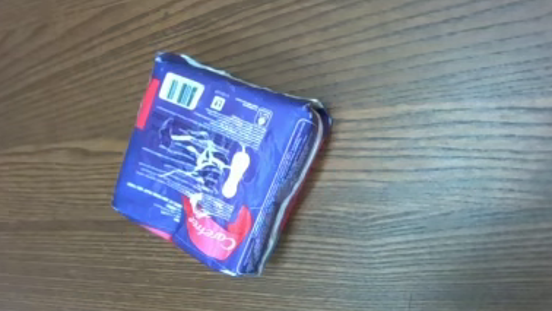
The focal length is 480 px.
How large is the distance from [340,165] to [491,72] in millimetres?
116

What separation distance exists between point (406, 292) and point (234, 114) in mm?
166

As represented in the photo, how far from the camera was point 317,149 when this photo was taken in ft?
1.079

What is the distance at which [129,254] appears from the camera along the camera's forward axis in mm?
405

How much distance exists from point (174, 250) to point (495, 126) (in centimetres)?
25.9

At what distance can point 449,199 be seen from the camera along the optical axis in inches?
12.11

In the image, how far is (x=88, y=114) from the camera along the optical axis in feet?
1.434

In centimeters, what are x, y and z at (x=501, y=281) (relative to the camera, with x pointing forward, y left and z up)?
(29.0, -14.2, -7.9)

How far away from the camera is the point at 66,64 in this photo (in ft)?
1.485

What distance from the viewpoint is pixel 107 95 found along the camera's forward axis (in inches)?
16.90

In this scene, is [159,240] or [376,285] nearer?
[376,285]

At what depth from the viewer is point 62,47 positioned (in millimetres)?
457

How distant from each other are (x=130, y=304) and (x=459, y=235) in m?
0.273

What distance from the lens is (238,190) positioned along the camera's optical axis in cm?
30.7

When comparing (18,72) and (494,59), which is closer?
(494,59)

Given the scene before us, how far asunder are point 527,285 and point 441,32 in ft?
0.564

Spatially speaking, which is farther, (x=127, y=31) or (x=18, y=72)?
(x=18, y=72)

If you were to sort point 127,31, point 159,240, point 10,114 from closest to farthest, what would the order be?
point 159,240 → point 127,31 → point 10,114

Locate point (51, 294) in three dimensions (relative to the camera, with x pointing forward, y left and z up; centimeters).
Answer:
(43.7, 20.8, -13.0)

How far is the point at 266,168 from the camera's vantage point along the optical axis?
0.995 feet

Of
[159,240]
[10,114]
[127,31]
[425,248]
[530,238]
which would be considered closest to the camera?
[530,238]

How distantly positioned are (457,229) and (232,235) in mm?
146

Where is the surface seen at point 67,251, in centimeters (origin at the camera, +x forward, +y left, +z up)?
(43.3, 19.1, -8.9)
